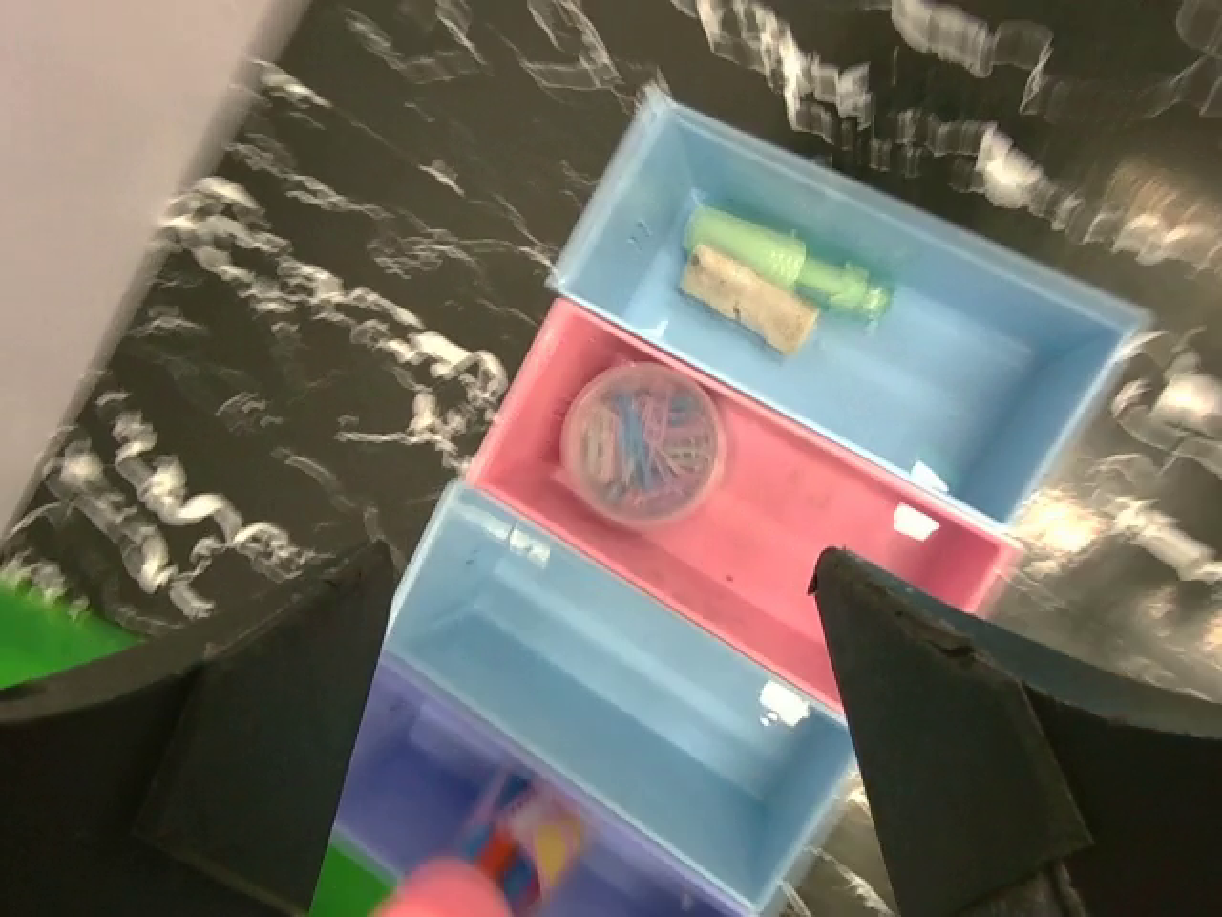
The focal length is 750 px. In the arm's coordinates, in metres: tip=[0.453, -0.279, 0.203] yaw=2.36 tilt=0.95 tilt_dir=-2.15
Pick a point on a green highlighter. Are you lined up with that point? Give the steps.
Green highlighter: at (787, 262)
Spot straight below the gripper: (718, 535)
Error right in the image ≈ 0.031 m
Error up in the image ≈ 0.108 m
Image right, in the arm's axes = (cos(yaw), sin(yaw)) = (cos(2.36), sin(2.36)) = (-0.710, 0.704)
Image up, in the arm's axes = (-sin(yaw), cos(yaw)) = (-0.704, -0.710)
Move = error right · image right + error up · image up = 0.031 · (-0.710, 0.704) + 0.108 · (-0.704, -0.710) = (-0.098, -0.055) m
Goal = tip + move = (0.453, -0.279) + (-0.098, -0.055) = (0.355, -0.334) m
Distance to move = √((-0.098)² + (-0.055)²) = 0.112 m
Lined up (within 0.02 m)? 0.112 ≥ 0.02, so no
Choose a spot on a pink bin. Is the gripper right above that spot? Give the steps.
Pink bin: at (774, 516)
Spot straight below the gripper: (718, 535)
Error right in the image ≈ 0.023 m
Error up in the image ≈ 0.008 m
Image right, in the arm's axes = (cos(yaw), sin(yaw)) = (cos(2.36), sin(2.36)) = (-0.710, 0.704)
Image up, in the arm's axes = (-sin(yaw), cos(yaw)) = (-0.704, -0.710)
Move = error right · image right + error up · image up = 0.023 · (-0.710, 0.704) + 0.008 · (-0.704, -0.710) = (-0.022, 0.011) m
Goal = tip + move = (0.453, -0.279) + (-0.022, 0.011) = (0.431, -0.268) m
Distance to move = √((-0.022)² + 0.011²) = 0.025 m
Lined up (within 0.02 m)? 0.025 ≥ 0.02, so no
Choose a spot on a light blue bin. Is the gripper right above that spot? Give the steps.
Light blue bin: at (573, 671)
Spot straight below the gripper: (718, 535)
Error right in the image ≈ -0.065 m
Error up in the image ≈ -0.062 m
Image right, in the arm's axes = (cos(yaw), sin(yaw)) = (cos(2.36), sin(2.36)) = (-0.710, 0.704)
Image up, in the arm's axes = (-sin(yaw), cos(yaw)) = (-0.704, -0.710)
Move = error right · image right + error up · image up = -0.065 · (-0.710, 0.704) + (-0.062) · (-0.704, -0.710) = (0.090, -0.002) m
Goal = tip + move = (0.453, -0.279) + (0.090, -0.002) = (0.543, -0.281) m
Distance to move = √(0.090² + (-0.002)²) = 0.090 m
Lined up (within 0.02 m)? 0.090 ≥ 0.02, so no
